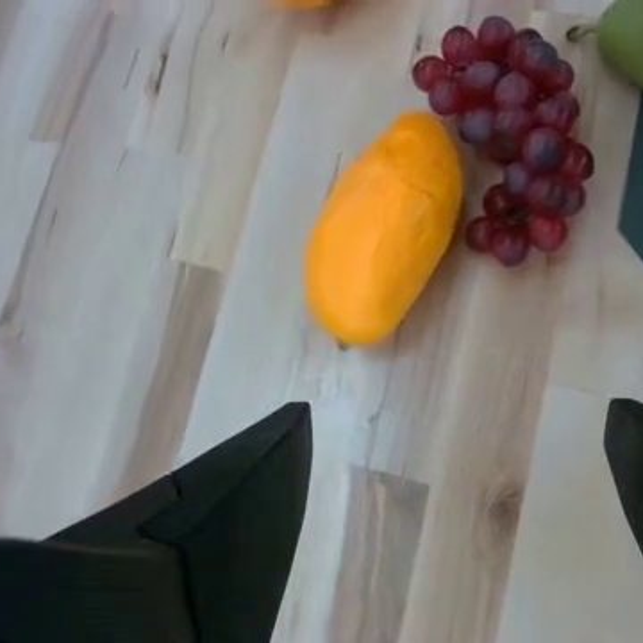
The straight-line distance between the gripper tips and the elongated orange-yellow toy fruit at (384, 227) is 163 millimetres.
